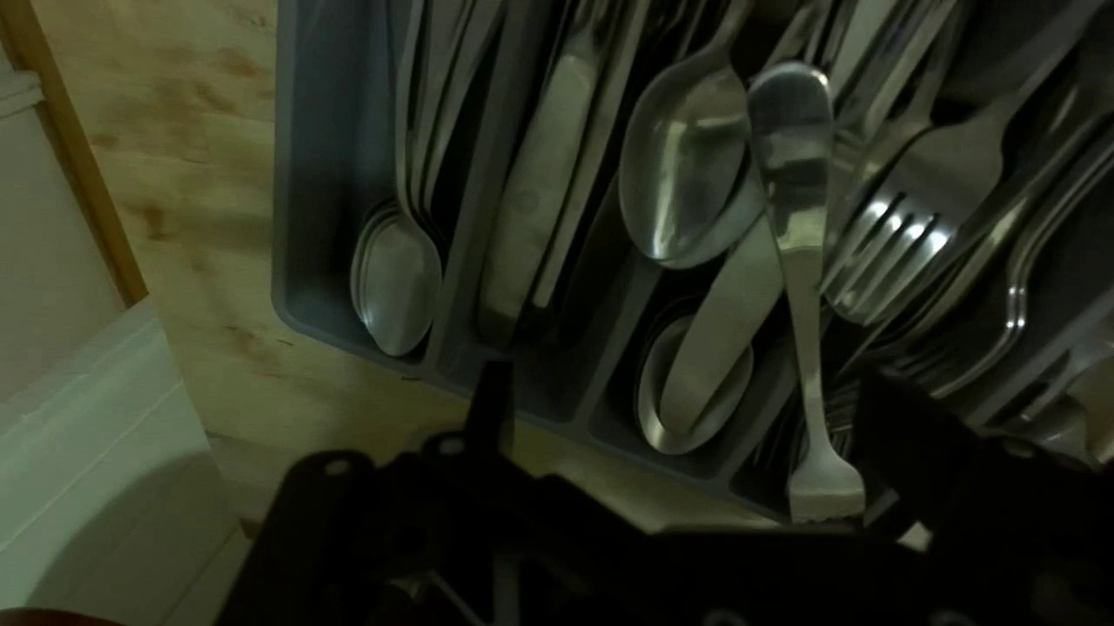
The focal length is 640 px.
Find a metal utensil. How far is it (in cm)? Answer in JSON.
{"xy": [686, 129], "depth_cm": 19.2}
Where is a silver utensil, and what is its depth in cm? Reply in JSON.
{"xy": [790, 101], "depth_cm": 18.3}
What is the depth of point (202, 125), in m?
0.268
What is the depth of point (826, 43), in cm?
18.0
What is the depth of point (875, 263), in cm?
20.1
